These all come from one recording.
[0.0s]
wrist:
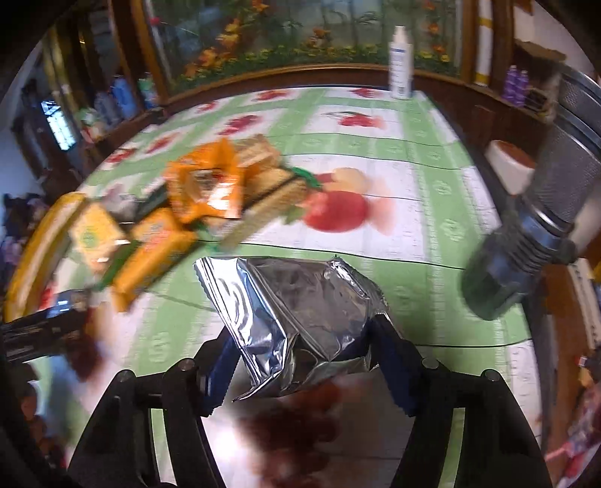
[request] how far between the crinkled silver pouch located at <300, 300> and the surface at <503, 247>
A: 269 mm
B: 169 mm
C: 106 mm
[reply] C: 106 mm
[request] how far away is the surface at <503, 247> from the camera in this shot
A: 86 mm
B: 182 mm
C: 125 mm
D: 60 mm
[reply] A: 86 mm
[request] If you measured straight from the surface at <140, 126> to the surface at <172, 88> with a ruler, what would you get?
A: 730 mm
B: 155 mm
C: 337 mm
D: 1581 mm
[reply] C: 337 mm
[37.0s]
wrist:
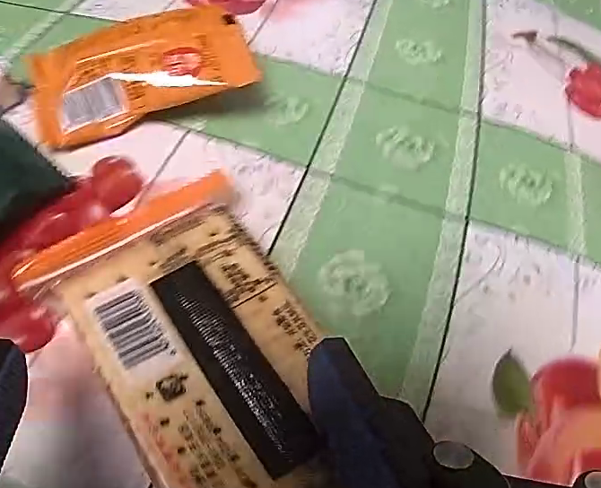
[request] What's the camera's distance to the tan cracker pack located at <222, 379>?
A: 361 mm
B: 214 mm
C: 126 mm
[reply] C: 126 mm
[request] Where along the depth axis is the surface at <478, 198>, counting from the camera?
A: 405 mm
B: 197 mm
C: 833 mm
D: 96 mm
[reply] B: 197 mm
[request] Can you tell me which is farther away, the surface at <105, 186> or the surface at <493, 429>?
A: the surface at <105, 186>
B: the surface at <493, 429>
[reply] A: the surface at <105, 186>
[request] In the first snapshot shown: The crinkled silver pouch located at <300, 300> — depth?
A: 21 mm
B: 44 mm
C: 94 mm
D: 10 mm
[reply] C: 94 mm
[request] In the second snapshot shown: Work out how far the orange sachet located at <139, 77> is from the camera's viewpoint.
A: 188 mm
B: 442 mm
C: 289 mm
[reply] A: 188 mm
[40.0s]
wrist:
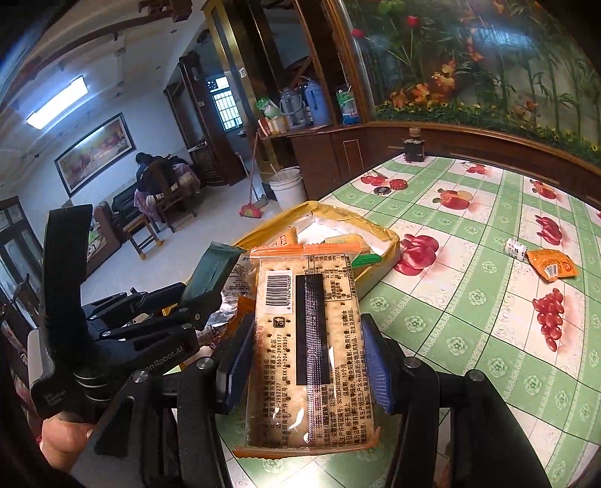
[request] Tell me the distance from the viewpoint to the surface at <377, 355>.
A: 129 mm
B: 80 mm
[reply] B: 80 mm
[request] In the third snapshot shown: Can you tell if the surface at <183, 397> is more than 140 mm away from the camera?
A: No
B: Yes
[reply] A: No
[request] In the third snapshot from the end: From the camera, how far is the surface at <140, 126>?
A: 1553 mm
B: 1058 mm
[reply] B: 1058 mm
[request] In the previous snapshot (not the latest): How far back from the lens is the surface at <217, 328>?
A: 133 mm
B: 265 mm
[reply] A: 133 mm
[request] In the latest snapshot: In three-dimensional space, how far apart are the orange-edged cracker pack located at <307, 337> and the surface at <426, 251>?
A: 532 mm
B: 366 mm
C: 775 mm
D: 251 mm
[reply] D: 251 mm
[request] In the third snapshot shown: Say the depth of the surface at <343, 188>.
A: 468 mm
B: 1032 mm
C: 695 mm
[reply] A: 468 mm
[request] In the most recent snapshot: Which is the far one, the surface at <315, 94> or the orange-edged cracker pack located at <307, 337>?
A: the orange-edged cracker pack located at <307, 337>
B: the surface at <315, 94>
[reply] B: the surface at <315, 94>
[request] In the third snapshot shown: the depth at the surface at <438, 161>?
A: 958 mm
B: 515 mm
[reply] B: 515 mm
